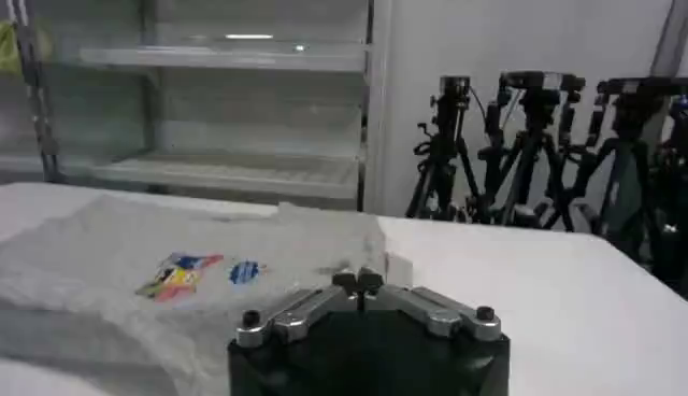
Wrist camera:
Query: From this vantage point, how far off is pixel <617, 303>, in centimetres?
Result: roughly 42 centimetres
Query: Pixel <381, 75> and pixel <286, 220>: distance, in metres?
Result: roughly 0.89 metres
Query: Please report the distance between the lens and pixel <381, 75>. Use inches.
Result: roughly 52 inches
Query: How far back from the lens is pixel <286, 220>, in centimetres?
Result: roughly 63 centimetres
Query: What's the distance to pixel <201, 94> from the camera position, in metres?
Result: roughly 1.43 metres
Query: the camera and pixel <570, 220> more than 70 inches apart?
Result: no
